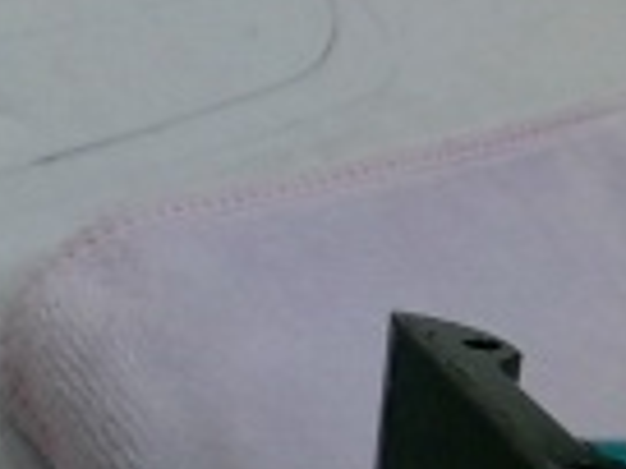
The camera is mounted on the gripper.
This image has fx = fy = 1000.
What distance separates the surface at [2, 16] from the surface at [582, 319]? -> 10.9 centimetres
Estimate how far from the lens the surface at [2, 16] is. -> 16.7 centimetres
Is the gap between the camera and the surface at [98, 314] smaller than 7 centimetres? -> no
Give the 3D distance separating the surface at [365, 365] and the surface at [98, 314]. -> 4.2 centimetres
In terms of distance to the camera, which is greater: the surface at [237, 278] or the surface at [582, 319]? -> the surface at [582, 319]
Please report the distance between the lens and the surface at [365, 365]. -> 14.5 centimetres
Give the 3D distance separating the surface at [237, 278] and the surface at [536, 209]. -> 6.7 centimetres
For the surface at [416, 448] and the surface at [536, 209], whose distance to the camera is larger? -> the surface at [536, 209]
